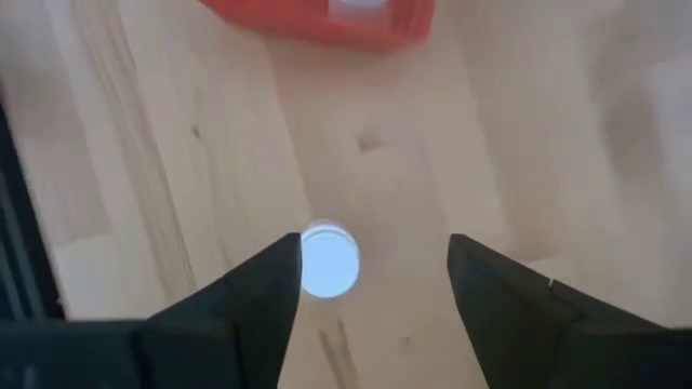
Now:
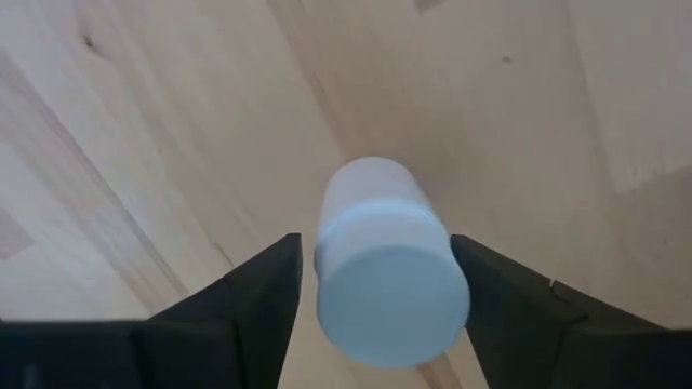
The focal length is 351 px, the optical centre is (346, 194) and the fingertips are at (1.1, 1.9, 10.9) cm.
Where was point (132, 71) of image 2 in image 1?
[213, 150]
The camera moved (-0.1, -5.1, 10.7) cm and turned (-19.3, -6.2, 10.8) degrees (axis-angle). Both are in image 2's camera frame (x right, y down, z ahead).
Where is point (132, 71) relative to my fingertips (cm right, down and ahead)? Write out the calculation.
Same point in image 1: (213, 150)
Lens distortion: small
Corrected for the turn = (213, 150) rotated by (19.3, 6.2, -10.8) degrees = (227, 49)
Parallax in x = 227 - 132 = 95 px
Pixels from centre = 227 - 346 = -119 px
Depth = (focal length · move right - pixels from centre · move ahead) / parallax = (351 · (-0.1) - (-119) · 10.7) / 95 = (-35.1 - (-1273.3)) / 95 = 1238.2 / 95 = 13.0 cm
Right of the camera = (x - centre x) · depth / focal length = (132 - 346) · 13.0 / 351 = -7.9 cm
Down from the camera = (y - centre y) · depth / focal length = (71 - 194) · 13.0 / 351 = -4.6 cm
From the fingertips = (right, down, depth) - fingertips = (-7.9, -4.6, 13.0) - (1.1, 1.9, 10.9) = (-9.0, -6.5, 2.1) cm
Is that point where the fingertips would close? no
